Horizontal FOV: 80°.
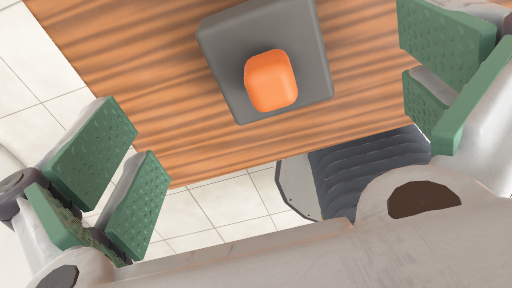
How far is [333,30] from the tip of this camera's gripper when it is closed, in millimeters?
154

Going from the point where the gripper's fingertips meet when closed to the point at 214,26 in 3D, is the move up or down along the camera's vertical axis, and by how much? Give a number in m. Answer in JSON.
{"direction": "up", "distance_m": 0.059}

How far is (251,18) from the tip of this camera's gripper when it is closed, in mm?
89

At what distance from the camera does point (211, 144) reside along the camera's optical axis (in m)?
0.317

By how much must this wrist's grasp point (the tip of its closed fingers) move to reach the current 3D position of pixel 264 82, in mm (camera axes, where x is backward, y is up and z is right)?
(-51, 19, 3)

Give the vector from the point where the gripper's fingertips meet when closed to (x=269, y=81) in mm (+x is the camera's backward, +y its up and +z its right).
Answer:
(-50, 20, 5)

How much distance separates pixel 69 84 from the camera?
1.093m

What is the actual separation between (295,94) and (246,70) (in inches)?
1.32

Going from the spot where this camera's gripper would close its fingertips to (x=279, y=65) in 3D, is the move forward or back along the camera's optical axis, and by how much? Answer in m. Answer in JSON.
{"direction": "forward", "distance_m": 0.049}

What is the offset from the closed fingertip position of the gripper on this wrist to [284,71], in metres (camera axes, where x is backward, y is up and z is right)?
(-0.049, 0.025, 0.014)

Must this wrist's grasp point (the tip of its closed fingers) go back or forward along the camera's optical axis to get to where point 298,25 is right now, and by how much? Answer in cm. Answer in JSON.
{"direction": "forward", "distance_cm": 6.6}

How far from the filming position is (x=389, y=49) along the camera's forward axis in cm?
25.7

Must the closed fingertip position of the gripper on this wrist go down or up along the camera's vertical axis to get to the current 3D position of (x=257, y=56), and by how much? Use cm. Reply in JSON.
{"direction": "up", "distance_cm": 3.9}

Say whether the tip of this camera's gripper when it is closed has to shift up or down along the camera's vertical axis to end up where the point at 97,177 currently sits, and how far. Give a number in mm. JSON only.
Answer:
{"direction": "down", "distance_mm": 28}

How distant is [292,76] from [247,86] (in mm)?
28

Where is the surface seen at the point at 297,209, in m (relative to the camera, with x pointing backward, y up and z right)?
(-1.116, -0.240, 0.152)

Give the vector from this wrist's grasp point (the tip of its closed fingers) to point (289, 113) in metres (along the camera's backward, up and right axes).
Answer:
(-0.167, 0.013, 0.030)

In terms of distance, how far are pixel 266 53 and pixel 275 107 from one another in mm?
35

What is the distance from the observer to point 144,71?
0.268 metres

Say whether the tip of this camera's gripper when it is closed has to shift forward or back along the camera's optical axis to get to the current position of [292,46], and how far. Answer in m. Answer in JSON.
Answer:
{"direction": "forward", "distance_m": 0.074}
